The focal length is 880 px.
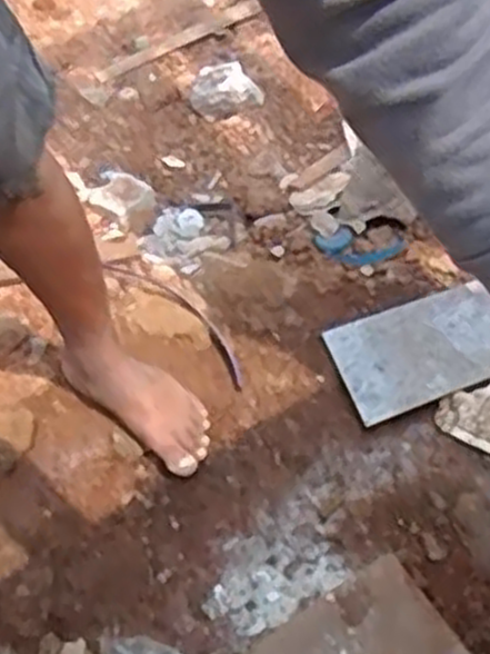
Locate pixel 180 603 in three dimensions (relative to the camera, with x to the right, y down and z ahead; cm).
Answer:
(-7.3, 31.8, 101.9)

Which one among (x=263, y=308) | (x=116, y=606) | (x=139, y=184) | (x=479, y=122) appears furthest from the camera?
(x=139, y=184)

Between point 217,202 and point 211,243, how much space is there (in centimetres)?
7.9

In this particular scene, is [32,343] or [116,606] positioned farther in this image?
[32,343]

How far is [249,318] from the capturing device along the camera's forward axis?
4.017 ft

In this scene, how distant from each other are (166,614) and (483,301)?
600 millimetres

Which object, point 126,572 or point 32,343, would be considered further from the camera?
point 32,343

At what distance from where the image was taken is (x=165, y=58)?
1.52 m

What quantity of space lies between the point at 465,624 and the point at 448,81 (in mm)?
801

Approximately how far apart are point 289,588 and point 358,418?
24.2cm

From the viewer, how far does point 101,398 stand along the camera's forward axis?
3.517 feet

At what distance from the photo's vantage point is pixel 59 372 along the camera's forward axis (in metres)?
1.16

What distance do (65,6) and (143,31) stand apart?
0.16 meters

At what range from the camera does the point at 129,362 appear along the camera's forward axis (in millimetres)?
1085

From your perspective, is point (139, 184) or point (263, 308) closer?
point (263, 308)

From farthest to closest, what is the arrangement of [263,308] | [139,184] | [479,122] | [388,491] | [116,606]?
[139,184] → [263,308] → [388,491] → [116,606] → [479,122]

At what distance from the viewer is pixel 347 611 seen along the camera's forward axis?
94.0cm

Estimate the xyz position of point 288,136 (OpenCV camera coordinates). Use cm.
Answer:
(7.2, -31.4, 143.9)

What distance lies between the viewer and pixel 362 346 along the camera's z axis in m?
1.19

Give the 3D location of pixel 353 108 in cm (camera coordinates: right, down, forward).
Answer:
(4.4, -8.8, 35.2)

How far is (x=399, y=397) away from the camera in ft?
3.77

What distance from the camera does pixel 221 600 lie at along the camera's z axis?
1033 mm

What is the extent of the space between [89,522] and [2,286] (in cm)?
39.1
